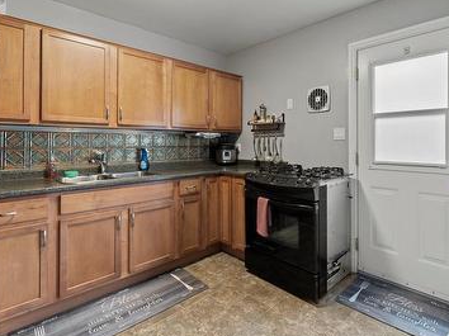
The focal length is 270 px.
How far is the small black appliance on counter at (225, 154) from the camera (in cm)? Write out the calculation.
Opposite edges: (215, 153), (238, 153)
Real size ~ 30.2 cm
Size in the image = 238 - 215 = 23 px
Distance = focal length * real size / size in the image = 270 * 30.2 / 23 = 354.5 cm
